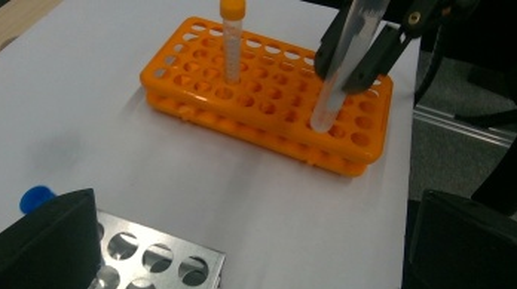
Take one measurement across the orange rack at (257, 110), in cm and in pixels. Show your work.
Actual size ≈ 24.2 cm
Edges: (154, 55), (385, 132)
Size in pixels = √((385 - 154)² + (132 - 55)²) = 243 px
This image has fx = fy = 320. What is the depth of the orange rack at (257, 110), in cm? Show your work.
Depth = focal length · actual size / size in pixels = 320 · 24.2 / 243 = 31.9 cm
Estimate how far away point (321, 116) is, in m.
0.208
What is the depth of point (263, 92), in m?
0.317
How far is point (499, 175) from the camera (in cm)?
46.7
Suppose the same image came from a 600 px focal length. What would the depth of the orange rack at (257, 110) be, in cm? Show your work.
Depth = focal length · actual size / size in pixels = 600 · 24.2 / 243 = 59.8 cm
